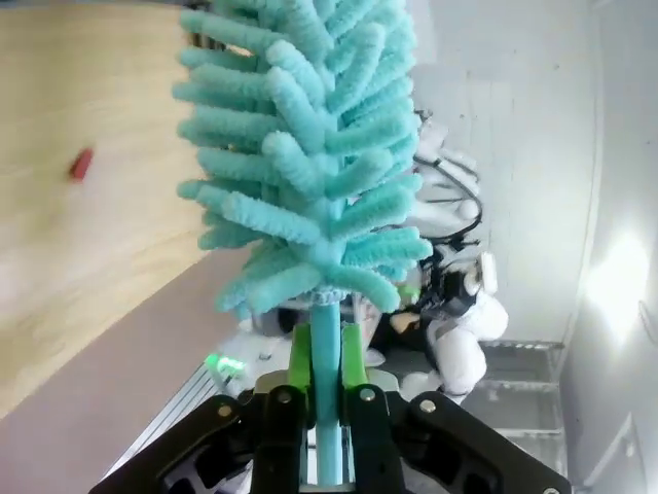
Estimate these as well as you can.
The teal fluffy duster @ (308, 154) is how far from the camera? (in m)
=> Around 0.089 m
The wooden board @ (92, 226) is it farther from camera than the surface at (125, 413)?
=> No
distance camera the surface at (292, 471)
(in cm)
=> Around 7.5 cm
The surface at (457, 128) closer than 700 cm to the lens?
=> Yes
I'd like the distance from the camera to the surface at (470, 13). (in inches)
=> Around 119.4 in
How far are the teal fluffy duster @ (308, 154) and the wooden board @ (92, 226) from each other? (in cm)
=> Around 14.6 cm
